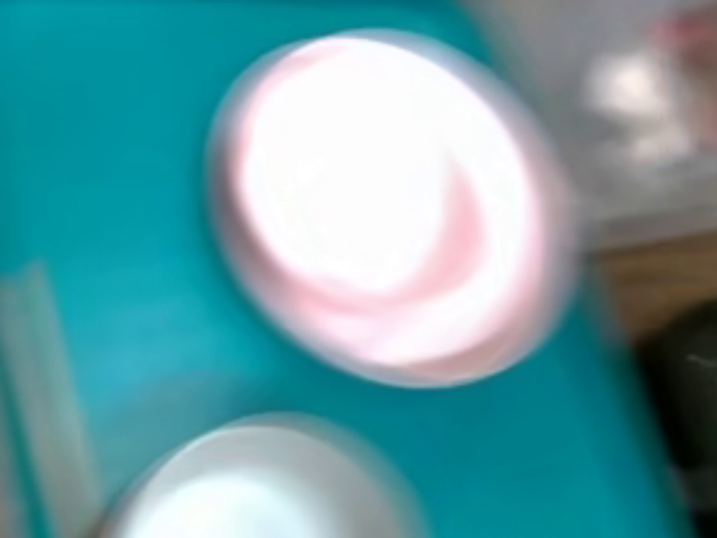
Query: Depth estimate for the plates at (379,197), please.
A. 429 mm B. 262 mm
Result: A
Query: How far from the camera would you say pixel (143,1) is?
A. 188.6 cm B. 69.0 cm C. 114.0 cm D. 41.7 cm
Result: D
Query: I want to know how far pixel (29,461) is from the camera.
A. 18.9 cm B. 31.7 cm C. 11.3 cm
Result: B
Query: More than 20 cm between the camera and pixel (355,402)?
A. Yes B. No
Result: A
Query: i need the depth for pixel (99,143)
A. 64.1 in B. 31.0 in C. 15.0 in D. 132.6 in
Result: C
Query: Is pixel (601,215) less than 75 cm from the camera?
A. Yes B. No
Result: A
